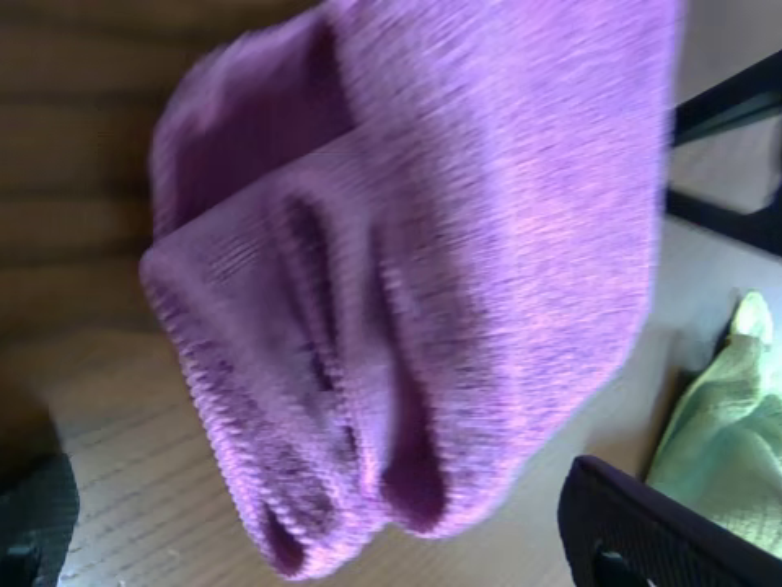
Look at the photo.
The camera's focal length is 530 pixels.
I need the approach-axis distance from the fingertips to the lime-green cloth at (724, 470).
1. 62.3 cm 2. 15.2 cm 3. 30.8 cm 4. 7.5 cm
2
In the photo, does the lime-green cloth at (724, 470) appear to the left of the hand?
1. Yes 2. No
2
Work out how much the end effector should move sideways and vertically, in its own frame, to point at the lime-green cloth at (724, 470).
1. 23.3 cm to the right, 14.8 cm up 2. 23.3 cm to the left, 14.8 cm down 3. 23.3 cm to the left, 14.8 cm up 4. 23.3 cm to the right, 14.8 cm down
4
